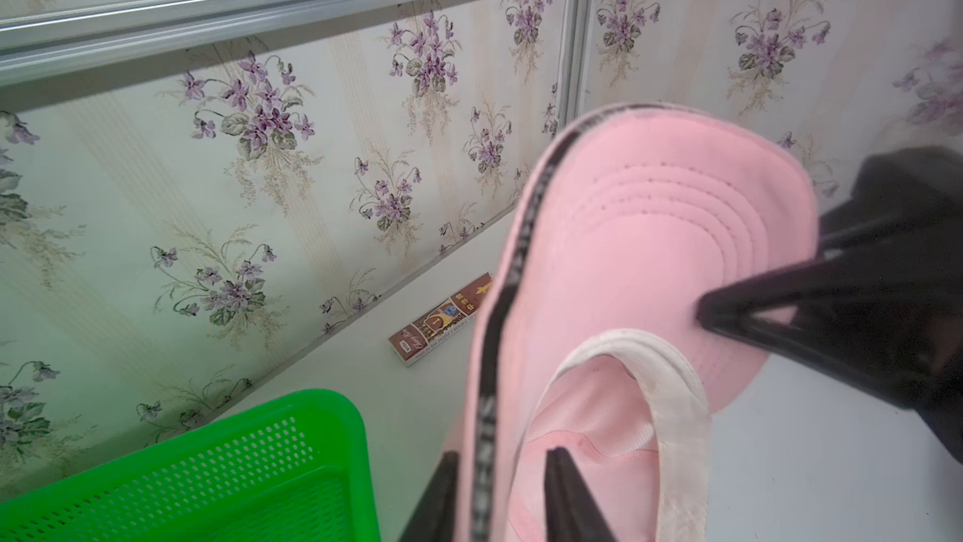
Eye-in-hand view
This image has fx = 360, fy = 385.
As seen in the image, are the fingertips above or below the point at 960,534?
Above
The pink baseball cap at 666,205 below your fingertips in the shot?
No
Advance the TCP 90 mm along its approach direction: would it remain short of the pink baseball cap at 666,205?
No
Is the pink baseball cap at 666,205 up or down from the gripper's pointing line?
up
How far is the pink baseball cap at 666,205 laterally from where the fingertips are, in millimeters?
right: 51
